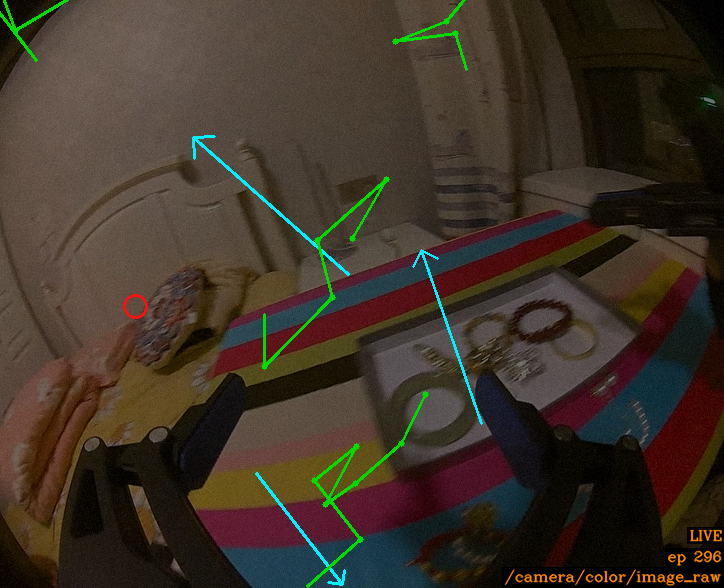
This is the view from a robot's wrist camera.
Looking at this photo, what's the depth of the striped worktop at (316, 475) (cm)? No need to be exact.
21 centimeters

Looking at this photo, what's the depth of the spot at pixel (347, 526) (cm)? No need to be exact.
16 centimeters

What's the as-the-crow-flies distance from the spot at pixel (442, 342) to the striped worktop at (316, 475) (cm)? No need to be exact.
20 centimeters

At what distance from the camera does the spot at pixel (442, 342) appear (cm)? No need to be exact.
31 centimeters

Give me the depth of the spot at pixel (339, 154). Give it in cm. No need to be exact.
103 centimeters

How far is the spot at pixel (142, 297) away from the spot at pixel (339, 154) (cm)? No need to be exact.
113 centimeters

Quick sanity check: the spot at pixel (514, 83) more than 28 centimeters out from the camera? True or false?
True

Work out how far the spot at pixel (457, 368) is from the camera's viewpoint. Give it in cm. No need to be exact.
27 centimeters

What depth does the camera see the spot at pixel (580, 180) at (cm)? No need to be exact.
54 centimeters

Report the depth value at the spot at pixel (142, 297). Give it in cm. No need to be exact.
104 centimeters

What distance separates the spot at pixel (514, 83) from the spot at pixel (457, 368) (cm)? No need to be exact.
75 centimeters

